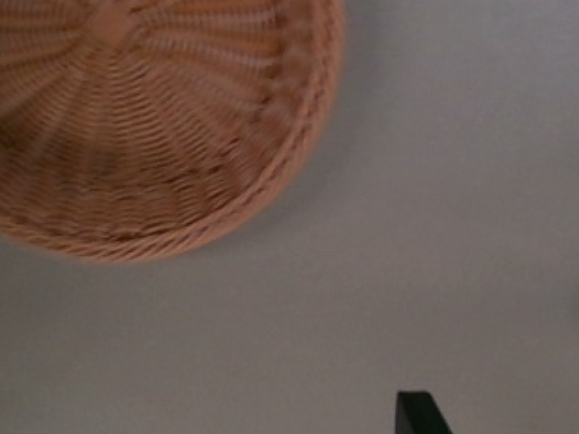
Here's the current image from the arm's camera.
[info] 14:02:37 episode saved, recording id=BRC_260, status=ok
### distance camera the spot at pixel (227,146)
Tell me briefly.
Depth: 19.1 inches.

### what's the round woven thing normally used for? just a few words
holding things like bread or fruit

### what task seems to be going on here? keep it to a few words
unclear, maybe moving something near the basket

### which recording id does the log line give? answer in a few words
BRC_260

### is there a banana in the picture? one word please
no

